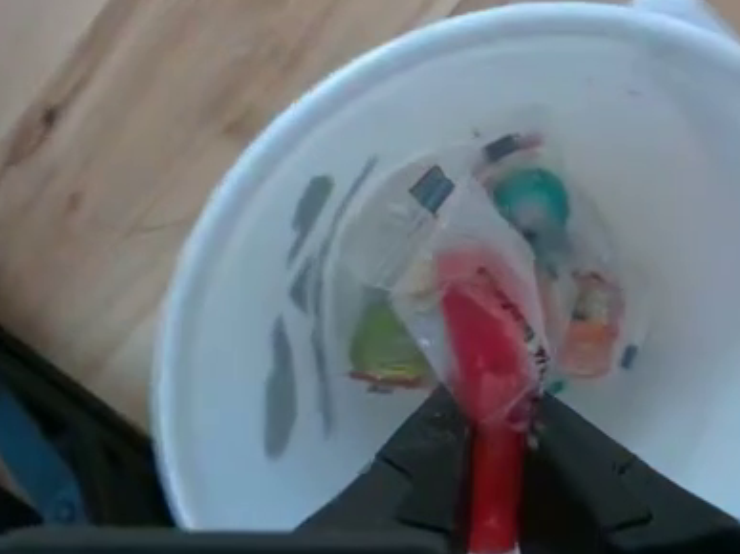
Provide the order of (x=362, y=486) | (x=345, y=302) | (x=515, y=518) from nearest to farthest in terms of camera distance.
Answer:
(x=362, y=486)
(x=515, y=518)
(x=345, y=302)

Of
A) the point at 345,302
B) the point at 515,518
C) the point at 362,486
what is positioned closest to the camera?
the point at 362,486

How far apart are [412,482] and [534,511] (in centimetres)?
2.1

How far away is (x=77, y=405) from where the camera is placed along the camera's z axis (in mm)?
231

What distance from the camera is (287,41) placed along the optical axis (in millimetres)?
216

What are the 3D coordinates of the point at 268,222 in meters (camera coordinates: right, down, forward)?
(-0.021, -0.011, 0.134)

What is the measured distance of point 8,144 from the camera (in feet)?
0.750

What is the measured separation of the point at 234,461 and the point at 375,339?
0.079 metres

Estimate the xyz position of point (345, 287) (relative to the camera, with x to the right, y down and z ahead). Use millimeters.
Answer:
(-7, 4, 201)

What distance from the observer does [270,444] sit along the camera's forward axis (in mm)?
157

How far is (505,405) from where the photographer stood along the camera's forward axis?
3.49 inches

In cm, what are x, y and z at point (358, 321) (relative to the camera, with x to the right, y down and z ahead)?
(-0.3, 1.5, 20.6)

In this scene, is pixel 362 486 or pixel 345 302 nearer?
pixel 362 486

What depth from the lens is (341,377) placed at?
20.6 centimetres

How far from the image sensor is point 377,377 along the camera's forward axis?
8.29 inches

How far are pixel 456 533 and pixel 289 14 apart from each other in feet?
0.640

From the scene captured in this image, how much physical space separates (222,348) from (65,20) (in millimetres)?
149

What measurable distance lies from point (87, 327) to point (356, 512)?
0.204m

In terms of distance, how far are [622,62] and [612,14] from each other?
0.77 inches

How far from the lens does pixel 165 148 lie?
0.225 metres

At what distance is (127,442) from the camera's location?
23.2cm

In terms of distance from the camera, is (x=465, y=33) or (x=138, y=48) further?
(x=138, y=48)

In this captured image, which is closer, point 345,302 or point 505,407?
point 505,407
